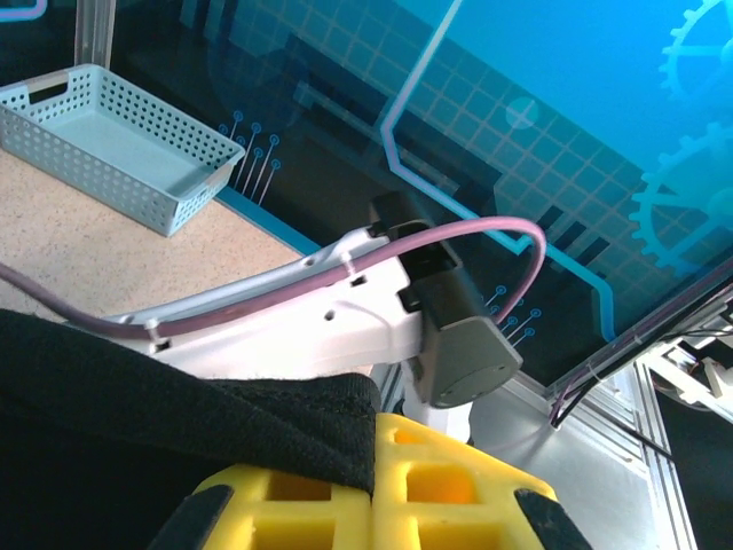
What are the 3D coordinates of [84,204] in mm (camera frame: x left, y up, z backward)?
(411, 102, -643)

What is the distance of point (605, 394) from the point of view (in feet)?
3.05

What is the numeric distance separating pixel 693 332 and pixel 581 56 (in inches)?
16.77

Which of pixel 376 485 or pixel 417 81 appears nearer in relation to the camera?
pixel 376 485

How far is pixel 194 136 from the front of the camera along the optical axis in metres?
0.78

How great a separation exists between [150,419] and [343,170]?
70.1cm

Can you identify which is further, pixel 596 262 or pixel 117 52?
pixel 117 52

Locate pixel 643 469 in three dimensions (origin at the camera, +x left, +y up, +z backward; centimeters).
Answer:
(-51.8, -36.4, -82.5)

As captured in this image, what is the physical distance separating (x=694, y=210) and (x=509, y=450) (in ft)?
1.45

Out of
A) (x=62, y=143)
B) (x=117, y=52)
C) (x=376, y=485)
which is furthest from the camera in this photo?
(x=117, y=52)

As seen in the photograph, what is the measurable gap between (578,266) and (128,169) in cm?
74.4

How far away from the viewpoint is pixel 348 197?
769 mm

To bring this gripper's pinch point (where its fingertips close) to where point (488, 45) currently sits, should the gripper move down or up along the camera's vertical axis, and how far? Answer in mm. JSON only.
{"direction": "up", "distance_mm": 333}

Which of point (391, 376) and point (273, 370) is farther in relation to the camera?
point (391, 376)

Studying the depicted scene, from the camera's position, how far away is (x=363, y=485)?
0.207 ft

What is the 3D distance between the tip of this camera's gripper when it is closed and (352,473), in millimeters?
28

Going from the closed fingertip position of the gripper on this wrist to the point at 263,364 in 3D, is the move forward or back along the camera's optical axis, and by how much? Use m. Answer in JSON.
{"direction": "forward", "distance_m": 0.123}

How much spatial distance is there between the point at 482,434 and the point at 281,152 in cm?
57.2

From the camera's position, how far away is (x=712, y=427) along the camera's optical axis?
1077mm

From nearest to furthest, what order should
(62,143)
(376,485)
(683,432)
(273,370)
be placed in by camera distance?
(376,485)
(273,370)
(62,143)
(683,432)

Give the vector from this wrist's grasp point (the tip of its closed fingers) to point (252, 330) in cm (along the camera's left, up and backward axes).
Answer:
(5.5, 0.8, -11.8)

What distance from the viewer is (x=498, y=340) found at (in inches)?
9.19

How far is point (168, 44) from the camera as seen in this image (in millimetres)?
724

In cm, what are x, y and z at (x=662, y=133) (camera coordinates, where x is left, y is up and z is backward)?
(-38.2, 18.1, -56.8)

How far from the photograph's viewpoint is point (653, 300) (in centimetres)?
68.8

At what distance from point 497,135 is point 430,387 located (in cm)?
48.7

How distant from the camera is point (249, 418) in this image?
69mm
